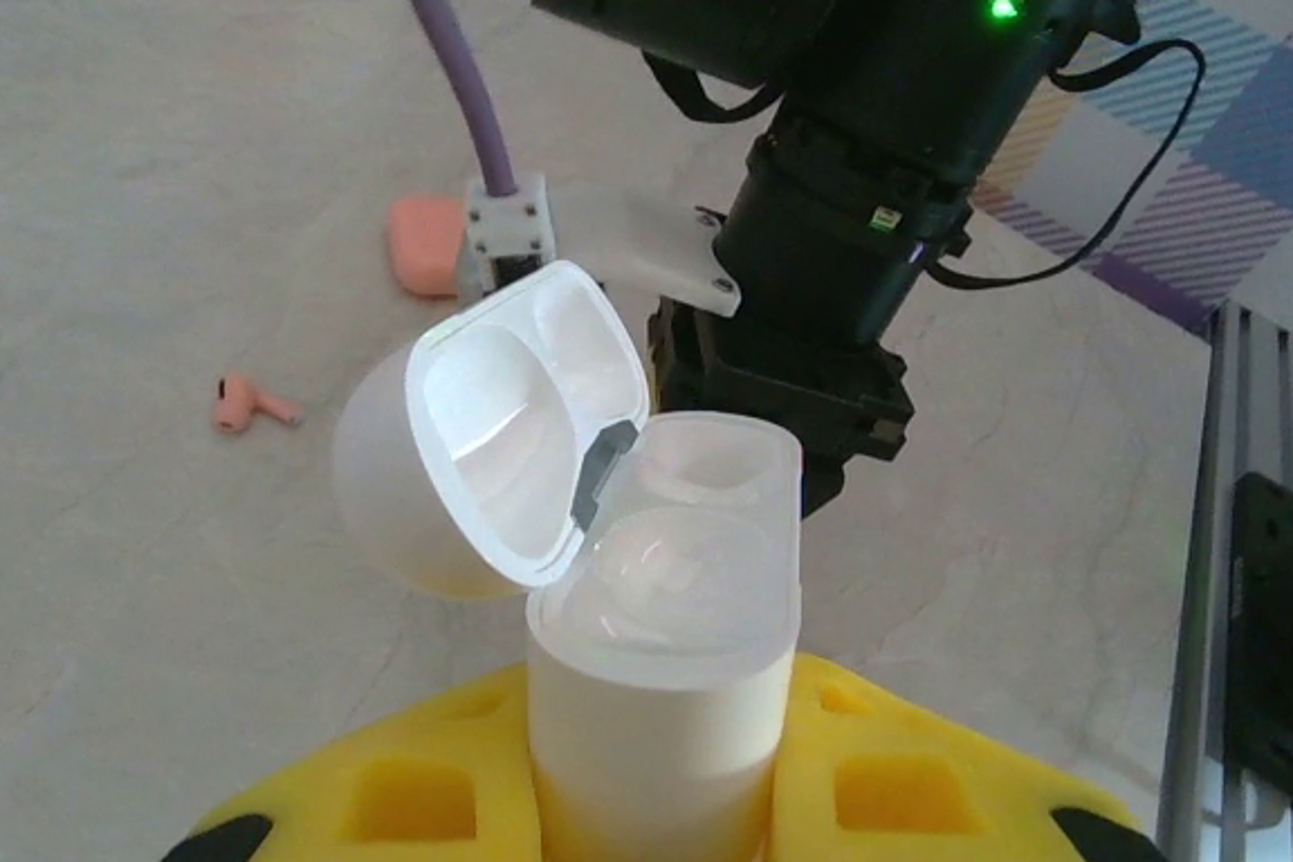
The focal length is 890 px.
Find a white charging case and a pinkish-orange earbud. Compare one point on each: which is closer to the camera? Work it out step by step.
White charging case: at (663, 618), depth ≈ 6.7 cm
Pinkish-orange earbud: at (250, 402), depth ≈ 33.4 cm
Comparison: 6.7 < 33.4
Closer: white charging case
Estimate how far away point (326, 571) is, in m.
0.306
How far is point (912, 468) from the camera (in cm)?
43.1
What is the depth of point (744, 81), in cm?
20.9
